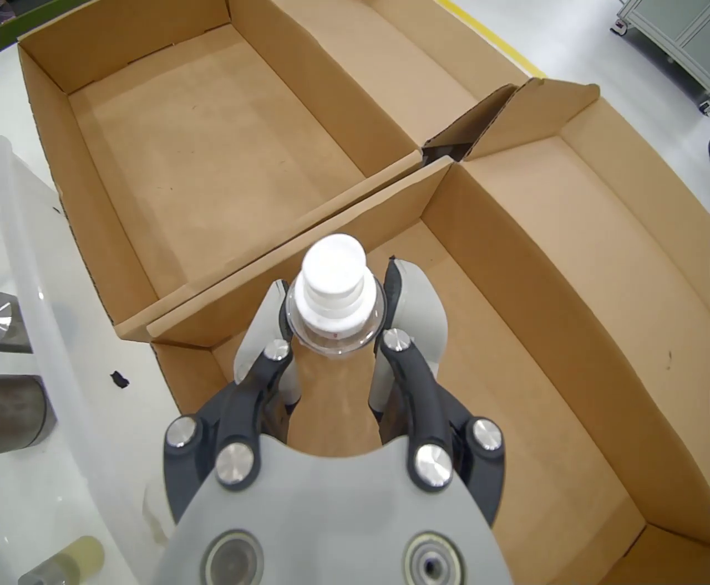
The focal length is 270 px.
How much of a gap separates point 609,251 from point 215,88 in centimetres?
38.8

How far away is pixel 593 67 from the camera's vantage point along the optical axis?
4.351ft

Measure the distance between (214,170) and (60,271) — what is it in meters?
0.151

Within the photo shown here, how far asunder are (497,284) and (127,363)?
11.05 inches

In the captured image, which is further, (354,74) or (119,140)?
(119,140)

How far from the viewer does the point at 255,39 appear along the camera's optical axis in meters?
0.269

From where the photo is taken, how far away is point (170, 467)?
6.1cm

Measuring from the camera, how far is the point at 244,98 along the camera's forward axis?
0.262 metres

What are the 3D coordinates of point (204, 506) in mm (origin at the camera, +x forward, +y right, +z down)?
(50, -28, 45)

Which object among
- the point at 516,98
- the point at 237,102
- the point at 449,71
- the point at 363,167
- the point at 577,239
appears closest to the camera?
the point at 516,98

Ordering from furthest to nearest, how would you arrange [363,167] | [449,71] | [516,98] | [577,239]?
[449,71] → [363,167] → [577,239] → [516,98]

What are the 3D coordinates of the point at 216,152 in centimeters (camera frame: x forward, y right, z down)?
(24.3, -12.0, -12.1)

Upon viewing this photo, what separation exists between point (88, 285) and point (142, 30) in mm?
274

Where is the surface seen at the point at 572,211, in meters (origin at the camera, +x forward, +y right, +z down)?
(0.196, 0.176, -0.055)

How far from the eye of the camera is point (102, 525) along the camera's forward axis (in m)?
0.159

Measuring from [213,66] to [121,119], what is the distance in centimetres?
10.9

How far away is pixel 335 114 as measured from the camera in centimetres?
22.8

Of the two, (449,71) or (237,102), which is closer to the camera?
(237,102)

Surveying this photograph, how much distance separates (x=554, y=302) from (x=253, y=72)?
35.0 cm

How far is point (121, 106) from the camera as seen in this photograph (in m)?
0.255

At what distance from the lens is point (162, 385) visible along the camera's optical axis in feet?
0.612

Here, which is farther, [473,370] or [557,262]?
[473,370]

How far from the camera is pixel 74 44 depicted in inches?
8.93
